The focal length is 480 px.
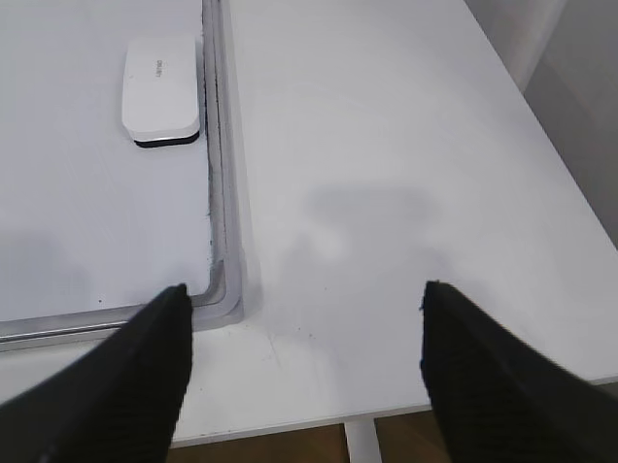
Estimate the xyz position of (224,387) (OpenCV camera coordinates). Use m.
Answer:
(-0.053, 0.099, 0.307)

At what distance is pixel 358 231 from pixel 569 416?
1.009 feet

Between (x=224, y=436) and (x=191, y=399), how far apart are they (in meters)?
0.030

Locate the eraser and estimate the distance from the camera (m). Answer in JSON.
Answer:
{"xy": [161, 89], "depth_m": 0.398}

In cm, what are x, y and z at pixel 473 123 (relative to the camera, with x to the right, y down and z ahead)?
(15.3, -10.0, 44.2)

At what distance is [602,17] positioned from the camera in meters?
0.568

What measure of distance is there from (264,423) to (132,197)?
19.9 centimetres

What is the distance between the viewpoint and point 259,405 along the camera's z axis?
30.2cm

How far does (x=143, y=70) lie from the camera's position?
41.0cm

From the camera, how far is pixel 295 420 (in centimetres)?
29.8

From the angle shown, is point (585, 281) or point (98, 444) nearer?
point (98, 444)

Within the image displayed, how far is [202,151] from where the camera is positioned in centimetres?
40.3

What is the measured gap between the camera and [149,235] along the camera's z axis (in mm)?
356

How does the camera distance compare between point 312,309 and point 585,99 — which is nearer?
point 312,309

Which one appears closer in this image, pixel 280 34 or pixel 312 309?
pixel 312 309

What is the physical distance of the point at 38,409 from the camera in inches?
2.79

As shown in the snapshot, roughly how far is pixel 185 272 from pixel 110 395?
0.268 metres

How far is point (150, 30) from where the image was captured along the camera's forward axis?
0.500 metres
